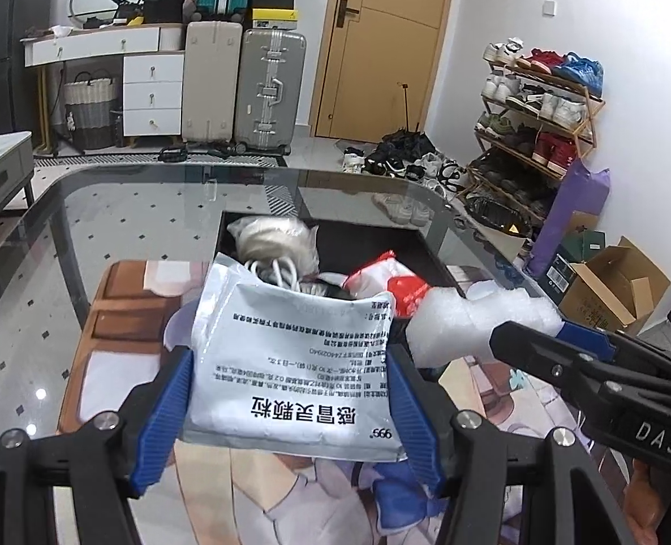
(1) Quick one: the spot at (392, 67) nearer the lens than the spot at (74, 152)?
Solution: No
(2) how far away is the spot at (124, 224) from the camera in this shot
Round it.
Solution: 37 cm
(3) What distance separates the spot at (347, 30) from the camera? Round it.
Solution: 197 cm
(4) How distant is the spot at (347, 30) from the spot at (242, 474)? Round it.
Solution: 252 cm
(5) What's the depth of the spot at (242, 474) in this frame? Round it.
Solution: 17 cm
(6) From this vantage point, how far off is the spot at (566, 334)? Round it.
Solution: 17 cm
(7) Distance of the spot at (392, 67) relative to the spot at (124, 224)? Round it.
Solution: 244 cm
